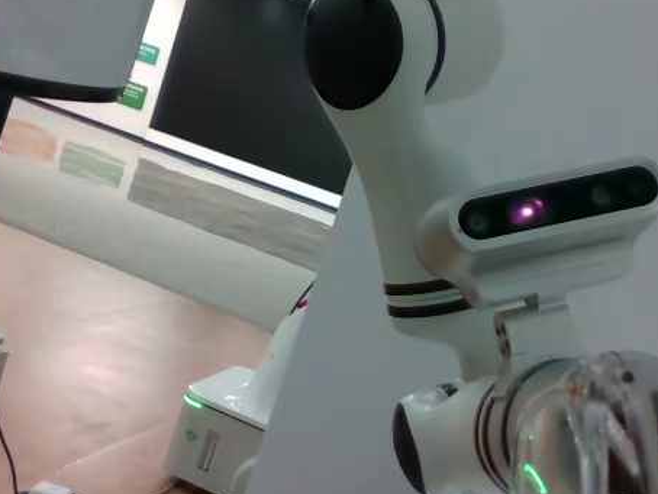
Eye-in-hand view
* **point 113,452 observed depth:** 89.2 in
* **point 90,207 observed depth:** 178.7 in
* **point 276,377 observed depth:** 82.7 in
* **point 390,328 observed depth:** 30.1 in
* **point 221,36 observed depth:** 235.5 in
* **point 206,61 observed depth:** 237.3 in
